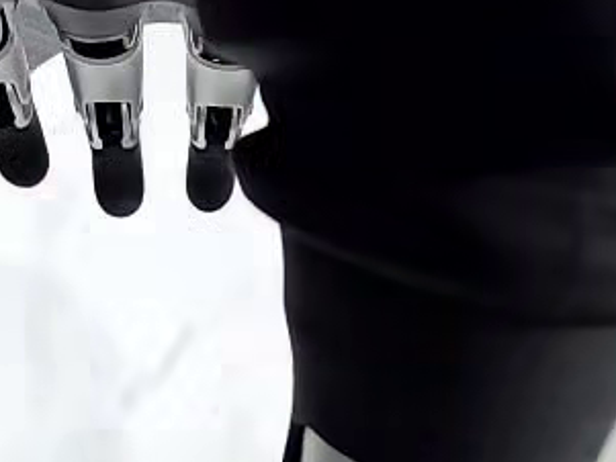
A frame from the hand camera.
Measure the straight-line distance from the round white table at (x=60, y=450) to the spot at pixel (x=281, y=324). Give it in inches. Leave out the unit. 8.6
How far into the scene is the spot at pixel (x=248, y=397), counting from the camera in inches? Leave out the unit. 17.5
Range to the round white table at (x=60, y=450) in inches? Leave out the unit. 12.1
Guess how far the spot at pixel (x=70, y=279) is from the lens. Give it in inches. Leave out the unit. 13.1
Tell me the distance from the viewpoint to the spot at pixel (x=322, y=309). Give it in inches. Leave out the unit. 2.6
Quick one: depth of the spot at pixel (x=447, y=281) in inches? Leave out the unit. 2.2
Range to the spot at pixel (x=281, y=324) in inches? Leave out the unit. 19.4
